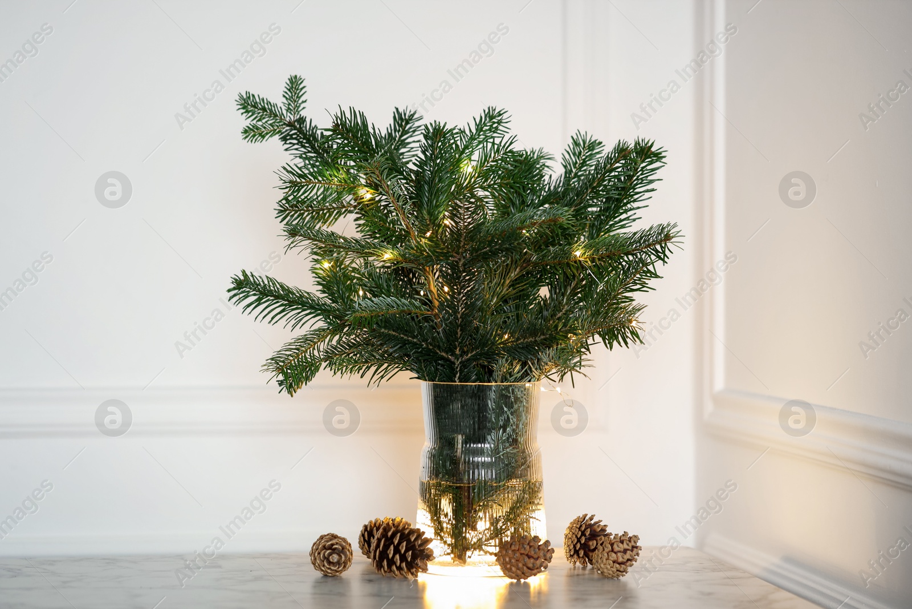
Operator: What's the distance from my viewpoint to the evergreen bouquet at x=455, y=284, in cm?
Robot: 113.8 centimetres
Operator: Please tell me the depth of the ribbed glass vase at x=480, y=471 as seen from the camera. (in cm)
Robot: 113.6 centimetres
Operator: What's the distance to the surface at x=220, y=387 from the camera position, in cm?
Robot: 143.2 centimetres
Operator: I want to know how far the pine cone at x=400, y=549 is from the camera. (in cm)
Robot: 116.8 centimetres
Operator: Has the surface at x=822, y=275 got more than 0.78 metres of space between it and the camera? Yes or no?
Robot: yes
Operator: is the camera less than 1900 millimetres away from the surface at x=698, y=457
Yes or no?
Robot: yes
